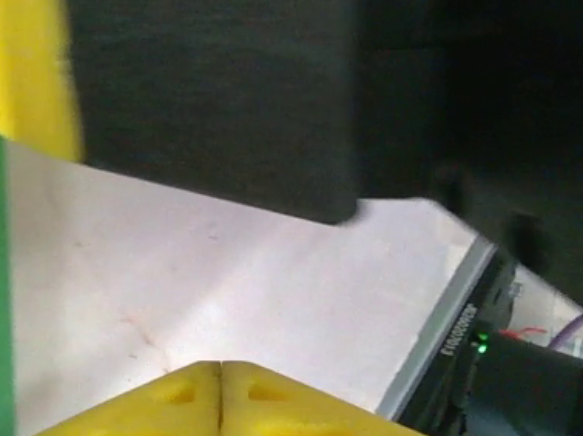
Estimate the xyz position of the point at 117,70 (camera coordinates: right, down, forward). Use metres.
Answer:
(-0.018, -0.015, 0.060)

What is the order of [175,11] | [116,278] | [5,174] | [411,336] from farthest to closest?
[411,336] → [116,278] → [5,174] → [175,11]

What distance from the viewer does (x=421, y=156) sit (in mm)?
79

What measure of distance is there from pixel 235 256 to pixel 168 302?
0.026m

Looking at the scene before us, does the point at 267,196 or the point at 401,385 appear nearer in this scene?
the point at 267,196

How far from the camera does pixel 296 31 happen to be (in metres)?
0.061

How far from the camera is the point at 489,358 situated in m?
0.361

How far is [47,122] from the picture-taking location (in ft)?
0.202

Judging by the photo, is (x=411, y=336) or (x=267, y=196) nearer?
(x=267, y=196)

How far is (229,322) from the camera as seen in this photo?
0.170m

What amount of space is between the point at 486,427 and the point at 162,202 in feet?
0.928

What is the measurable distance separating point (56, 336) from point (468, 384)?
0.288m

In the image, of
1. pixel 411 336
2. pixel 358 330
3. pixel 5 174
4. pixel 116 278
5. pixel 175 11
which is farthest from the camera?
pixel 411 336

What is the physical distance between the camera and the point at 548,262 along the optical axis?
0.069 metres

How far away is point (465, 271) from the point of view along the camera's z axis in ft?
1.211

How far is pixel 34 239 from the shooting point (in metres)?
0.108

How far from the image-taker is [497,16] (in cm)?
7.2

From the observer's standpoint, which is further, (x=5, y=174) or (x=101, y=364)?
(x=101, y=364)

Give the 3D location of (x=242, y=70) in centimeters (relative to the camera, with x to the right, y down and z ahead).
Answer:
(-0.5, -1.5, 6.2)

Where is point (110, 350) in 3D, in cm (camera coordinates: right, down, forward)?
(-4.0, 2.9, 13.2)

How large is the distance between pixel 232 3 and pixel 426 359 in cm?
30.9

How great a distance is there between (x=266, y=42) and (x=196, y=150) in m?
0.014

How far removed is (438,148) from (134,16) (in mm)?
45
